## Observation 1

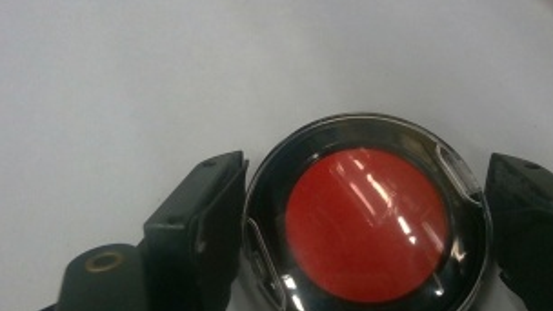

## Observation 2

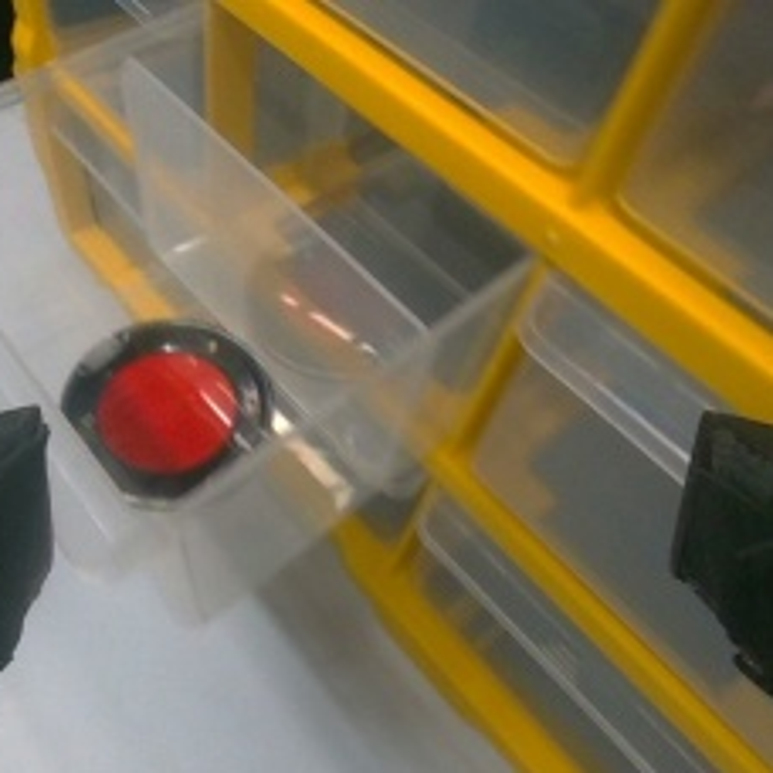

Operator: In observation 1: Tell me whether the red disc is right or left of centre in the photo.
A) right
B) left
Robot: A)
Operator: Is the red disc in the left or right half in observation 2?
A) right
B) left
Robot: B)
